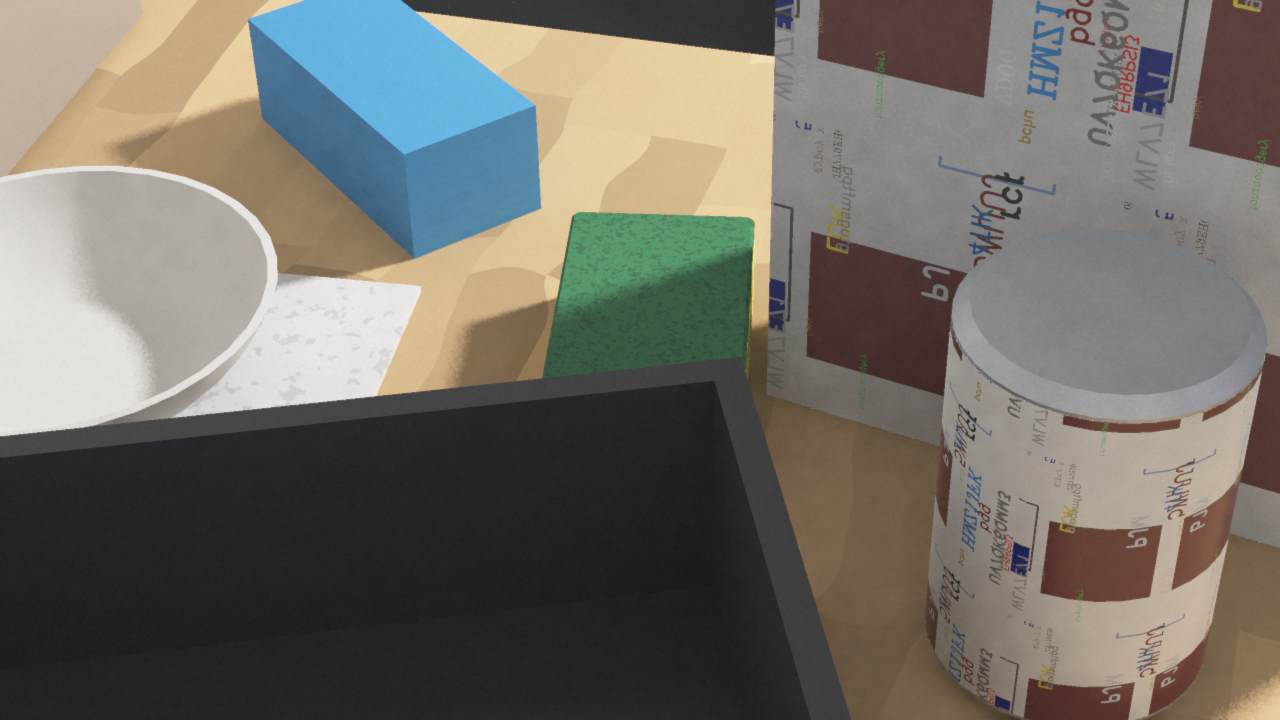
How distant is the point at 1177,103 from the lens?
54.7 cm

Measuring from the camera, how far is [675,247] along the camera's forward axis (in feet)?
2.223

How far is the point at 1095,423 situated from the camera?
494mm

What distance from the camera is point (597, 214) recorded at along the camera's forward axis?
693 millimetres

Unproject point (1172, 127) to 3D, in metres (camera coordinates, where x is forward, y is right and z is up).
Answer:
(0.551, 0.134, 0.059)

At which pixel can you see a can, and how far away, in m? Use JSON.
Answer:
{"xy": [1088, 472], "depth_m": 0.503}

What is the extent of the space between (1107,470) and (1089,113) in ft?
0.348

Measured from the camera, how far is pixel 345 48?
75.8cm

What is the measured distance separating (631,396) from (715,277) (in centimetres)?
11.8

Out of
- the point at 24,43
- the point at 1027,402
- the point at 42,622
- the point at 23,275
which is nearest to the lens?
the point at 1027,402

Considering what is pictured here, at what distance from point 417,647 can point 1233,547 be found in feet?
0.751

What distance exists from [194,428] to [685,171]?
0.889 ft

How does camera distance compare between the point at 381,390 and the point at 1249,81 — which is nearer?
the point at 1249,81

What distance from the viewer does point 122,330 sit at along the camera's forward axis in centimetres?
69.0

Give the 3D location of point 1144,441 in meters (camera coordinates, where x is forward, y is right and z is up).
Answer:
(0.496, 0.114, -0.018)

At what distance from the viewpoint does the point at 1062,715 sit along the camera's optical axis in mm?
552

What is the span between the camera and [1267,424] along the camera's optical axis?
589mm

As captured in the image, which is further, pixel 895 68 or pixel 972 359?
pixel 895 68
